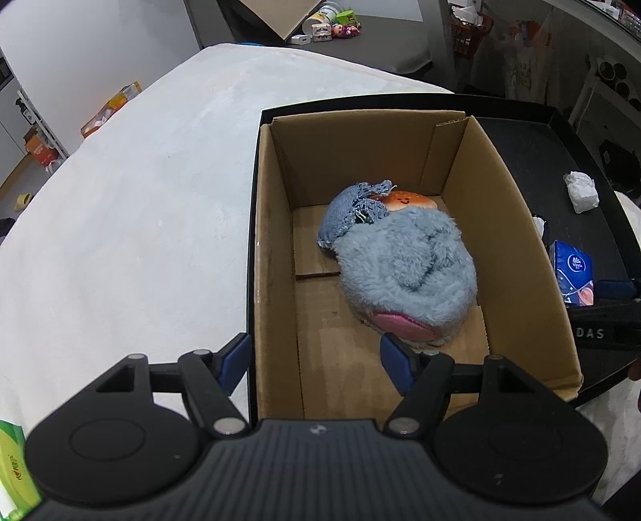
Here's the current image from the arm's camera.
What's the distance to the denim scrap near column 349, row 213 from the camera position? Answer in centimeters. 20.0
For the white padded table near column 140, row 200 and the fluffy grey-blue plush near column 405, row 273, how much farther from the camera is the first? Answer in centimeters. 15.0
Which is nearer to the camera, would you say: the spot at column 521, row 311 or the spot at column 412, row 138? spot at column 521, row 311
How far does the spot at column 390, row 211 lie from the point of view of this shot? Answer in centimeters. 19.9
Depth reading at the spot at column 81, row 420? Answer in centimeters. 4.8
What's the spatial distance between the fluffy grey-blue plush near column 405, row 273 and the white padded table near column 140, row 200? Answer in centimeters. 30.9
